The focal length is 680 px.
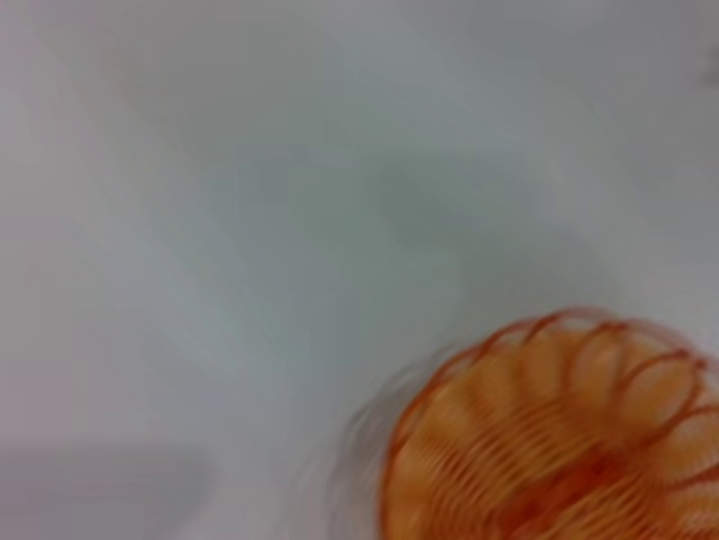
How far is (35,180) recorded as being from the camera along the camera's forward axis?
343 mm

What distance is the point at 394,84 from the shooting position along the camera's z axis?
16.41 inches

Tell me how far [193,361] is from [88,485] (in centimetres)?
6.7

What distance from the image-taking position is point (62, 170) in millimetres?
349

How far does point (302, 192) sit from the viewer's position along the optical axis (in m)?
0.37

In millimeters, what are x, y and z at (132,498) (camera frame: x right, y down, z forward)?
(-91, 93, 285)

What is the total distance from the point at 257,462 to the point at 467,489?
0.299 ft

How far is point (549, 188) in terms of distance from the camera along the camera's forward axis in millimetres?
401

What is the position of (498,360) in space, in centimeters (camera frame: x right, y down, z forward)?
(6.8, 4.1, 31.8)

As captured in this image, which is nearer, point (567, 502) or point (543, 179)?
point (567, 502)

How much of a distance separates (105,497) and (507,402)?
0.578 ft

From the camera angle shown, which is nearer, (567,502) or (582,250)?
(567,502)

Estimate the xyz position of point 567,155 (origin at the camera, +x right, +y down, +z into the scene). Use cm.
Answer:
(13.0, -7.1, 41.5)

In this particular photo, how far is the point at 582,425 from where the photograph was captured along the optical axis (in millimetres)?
313

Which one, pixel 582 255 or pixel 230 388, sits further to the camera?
pixel 582 255

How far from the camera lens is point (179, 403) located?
30.6 centimetres

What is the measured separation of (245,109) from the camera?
38.8 centimetres

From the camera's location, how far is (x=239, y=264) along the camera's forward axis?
1.125 ft

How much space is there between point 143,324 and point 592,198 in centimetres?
26.1

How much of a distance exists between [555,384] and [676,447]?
0.06 meters

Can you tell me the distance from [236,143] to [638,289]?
235 mm
